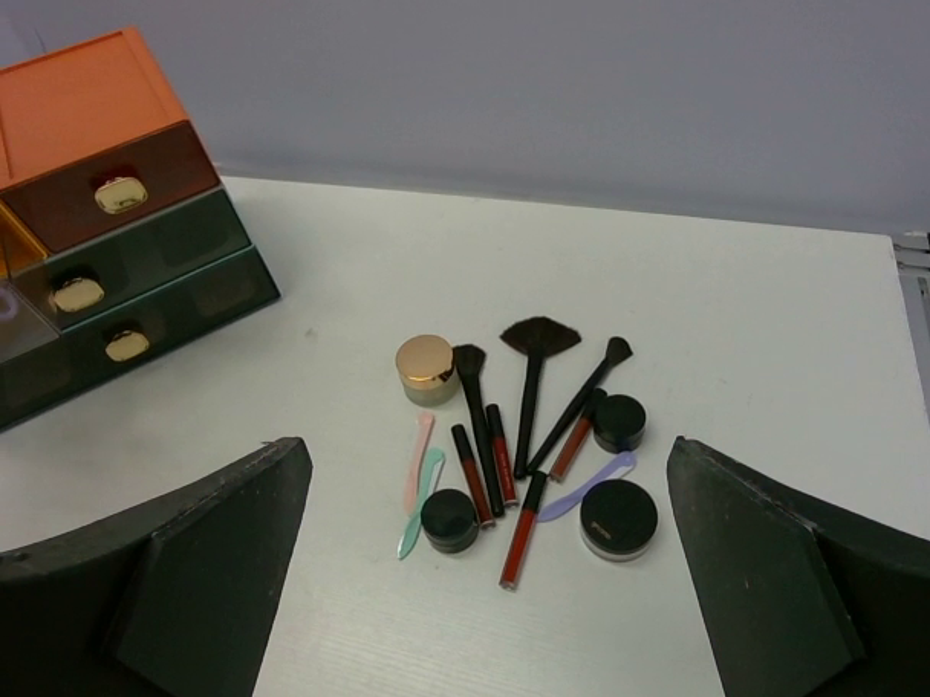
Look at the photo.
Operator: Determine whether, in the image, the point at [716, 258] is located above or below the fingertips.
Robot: In the image, the point at [716, 258] is above the fingertips.
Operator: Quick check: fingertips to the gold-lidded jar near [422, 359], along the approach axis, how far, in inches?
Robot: Still 11.7in.
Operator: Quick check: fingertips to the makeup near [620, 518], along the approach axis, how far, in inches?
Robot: Still 5.6in.
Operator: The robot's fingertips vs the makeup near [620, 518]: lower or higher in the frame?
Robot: The robot's fingertips are higher in the frame.
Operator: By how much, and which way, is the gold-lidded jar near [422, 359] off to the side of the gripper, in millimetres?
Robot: 60mm to the left, approximately.
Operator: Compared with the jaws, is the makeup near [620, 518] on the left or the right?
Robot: I'm going with right.
